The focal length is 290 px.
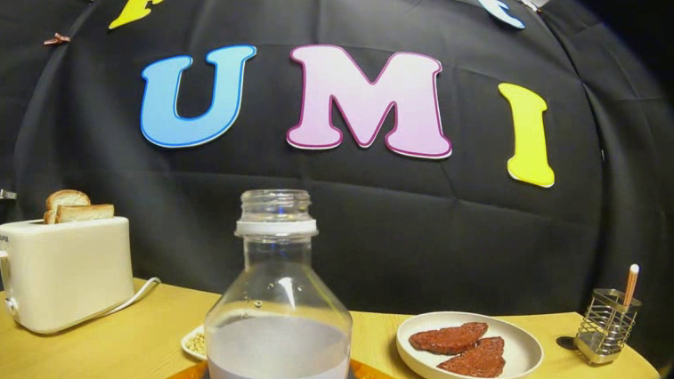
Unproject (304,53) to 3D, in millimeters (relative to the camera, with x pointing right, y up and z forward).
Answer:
(-57, 377, 629)

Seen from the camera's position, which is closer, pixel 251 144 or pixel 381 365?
pixel 381 365

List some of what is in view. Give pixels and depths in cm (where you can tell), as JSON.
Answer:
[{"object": "cream toaster", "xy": [65, 273], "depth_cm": 24.1}, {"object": "small dish", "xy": [194, 342], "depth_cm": 23.8}, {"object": "clear plastic bottle", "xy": [277, 358]}, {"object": "wire holder", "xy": [605, 325]}, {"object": "white plate", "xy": [512, 362], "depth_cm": 23.4}, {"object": "wooden table", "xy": [44, 366]}]

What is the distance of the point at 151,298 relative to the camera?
0.376 meters

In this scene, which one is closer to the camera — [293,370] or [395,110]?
[293,370]

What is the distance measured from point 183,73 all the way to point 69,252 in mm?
584

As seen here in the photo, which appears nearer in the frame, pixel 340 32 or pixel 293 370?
pixel 293 370

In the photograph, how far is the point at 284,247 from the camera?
0.331 ft

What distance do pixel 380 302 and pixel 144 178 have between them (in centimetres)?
64.0

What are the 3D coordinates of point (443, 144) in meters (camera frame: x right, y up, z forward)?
(0.230, 0.118, 0.597)

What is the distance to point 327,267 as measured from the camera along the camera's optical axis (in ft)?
1.866

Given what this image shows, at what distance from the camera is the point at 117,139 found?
61.6cm

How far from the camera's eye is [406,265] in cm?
56.7

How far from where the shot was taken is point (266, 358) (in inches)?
3.12

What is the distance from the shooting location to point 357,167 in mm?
592

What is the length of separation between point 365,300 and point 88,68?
1.194 m

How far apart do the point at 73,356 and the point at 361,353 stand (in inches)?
13.43

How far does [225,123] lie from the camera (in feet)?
2.005
